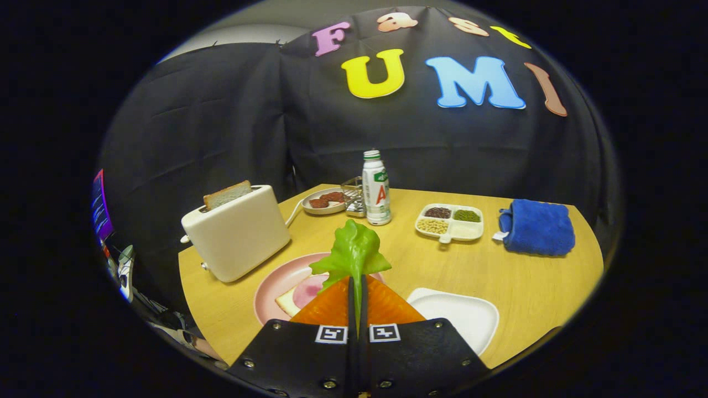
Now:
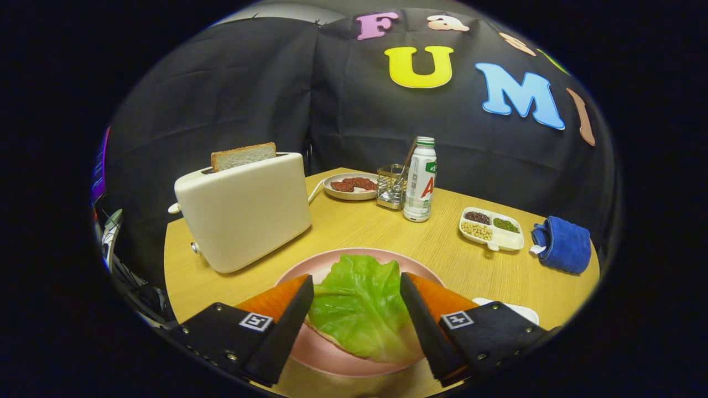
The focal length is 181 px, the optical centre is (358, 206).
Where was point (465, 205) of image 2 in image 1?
[427, 203]
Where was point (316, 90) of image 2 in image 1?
[287, 113]
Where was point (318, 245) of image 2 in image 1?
[296, 254]
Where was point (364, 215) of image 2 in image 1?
[335, 225]
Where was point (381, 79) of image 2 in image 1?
[342, 94]
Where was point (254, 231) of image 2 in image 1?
[246, 249]
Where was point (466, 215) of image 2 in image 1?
[425, 213]
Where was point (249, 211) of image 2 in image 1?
[239, 234]
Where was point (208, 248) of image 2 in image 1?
[214, 265]
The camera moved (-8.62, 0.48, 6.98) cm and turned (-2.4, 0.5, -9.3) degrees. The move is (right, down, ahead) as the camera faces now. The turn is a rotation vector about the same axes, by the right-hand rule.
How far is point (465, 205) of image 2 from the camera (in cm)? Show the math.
Match in image 1: (427, 203)
Lens distortion: too large to triangulate
Estimated depth ≈ 45.0 cm
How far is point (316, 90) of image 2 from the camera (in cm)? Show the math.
Match in image 1: (287, 113)
Lens distortion: too large to triangulate
Estimated depth ≈ 75.9 cm
